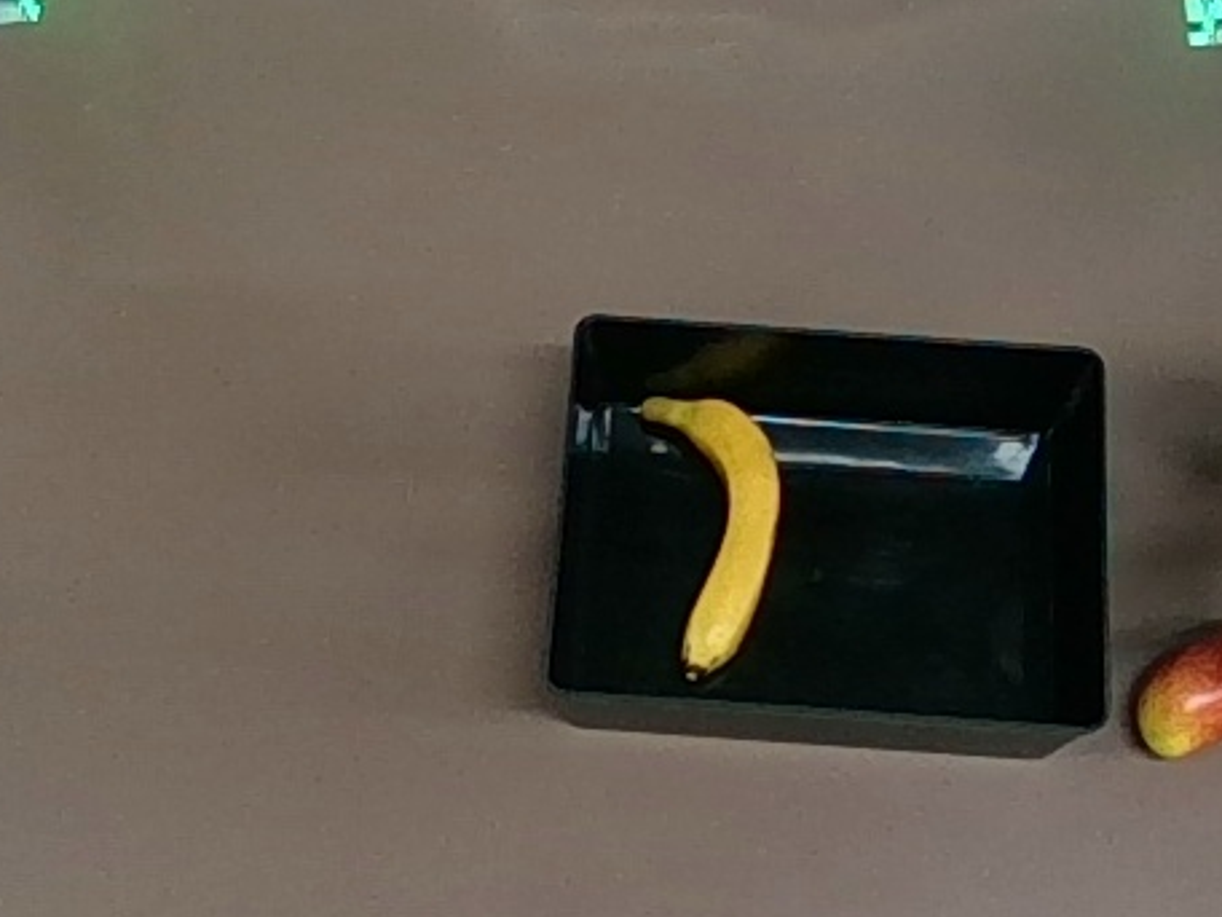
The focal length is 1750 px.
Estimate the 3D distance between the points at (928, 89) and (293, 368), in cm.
48.9
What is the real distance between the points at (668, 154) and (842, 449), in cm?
25.1
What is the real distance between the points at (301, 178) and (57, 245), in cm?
17.3
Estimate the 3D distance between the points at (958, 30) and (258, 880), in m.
0.77
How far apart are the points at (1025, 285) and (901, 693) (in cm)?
30.6
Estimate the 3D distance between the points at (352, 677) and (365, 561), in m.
0.08
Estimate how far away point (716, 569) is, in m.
1.08
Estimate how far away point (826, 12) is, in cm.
125.9
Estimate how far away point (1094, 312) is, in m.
1.19
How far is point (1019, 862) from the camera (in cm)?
106.3
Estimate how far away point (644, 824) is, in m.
1.07
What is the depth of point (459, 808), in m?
1.07
